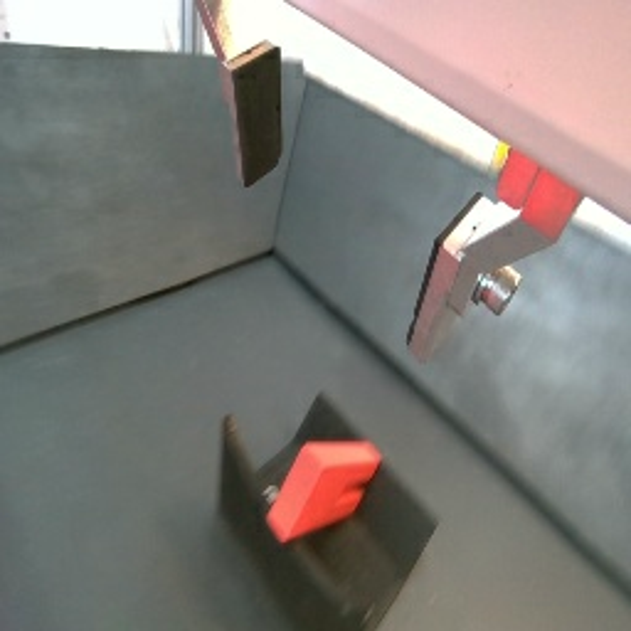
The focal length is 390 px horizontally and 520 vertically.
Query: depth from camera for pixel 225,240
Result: Estimated at 48.4 centimeters.
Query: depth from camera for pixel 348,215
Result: Estimated at 49.8 centimeters.
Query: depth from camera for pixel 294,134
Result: Estimated at 57.1 centimeters.
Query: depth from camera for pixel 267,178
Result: Estimated at 53.2 centimeters.
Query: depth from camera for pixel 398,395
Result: Estimated at 40.5 centimeters.
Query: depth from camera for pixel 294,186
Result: Estimated at 54.5 centimeters.
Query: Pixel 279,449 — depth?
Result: I'd estimate 33.3 centimeters.
